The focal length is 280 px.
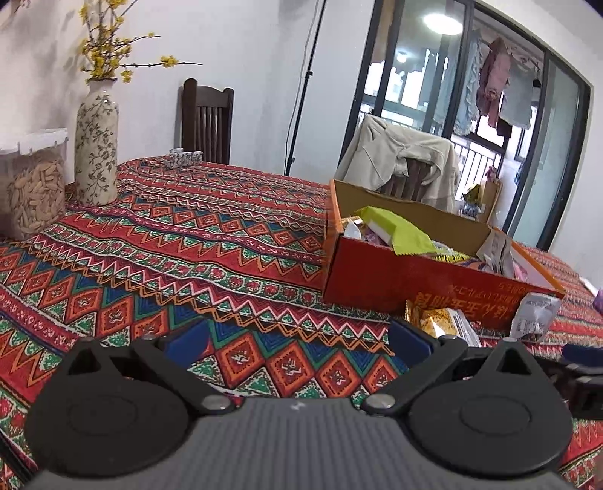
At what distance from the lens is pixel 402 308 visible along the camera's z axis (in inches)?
10.25

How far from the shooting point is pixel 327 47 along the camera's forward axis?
1.480m

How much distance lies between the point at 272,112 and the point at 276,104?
0.200 feet

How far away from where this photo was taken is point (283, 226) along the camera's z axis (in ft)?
1.317

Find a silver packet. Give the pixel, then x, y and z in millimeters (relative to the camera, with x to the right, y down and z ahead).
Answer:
(534, 308), at (276, 68, 238)

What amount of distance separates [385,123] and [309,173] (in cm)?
80.1

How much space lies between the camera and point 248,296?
0.818 feet

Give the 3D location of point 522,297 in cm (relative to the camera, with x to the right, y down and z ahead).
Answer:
(25.4, 5.3, 24.3)

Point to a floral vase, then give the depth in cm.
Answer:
[96,147], 30.3 cm

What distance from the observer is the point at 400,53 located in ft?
5.306

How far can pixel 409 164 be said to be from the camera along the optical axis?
1148 millimetres

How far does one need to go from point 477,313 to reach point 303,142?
5.485 feet

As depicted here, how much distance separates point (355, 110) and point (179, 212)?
1.777m

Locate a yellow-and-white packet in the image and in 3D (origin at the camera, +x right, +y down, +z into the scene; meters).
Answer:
[445, 320], at (0.132, 0.063, 0.225)

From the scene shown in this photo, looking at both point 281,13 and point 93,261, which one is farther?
point 281,13

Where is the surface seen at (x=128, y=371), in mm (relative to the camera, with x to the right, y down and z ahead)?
(-58, 41, 77)

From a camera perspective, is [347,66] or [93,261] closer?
[93,261]

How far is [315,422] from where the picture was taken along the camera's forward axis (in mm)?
53

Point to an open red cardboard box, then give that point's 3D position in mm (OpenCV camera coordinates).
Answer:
[377, 279], at (70, 25, 246)

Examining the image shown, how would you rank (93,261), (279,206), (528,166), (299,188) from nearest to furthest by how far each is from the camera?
(93,261)
(279,206)
(299,188)
(528,166)

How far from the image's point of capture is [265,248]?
33.6 cm
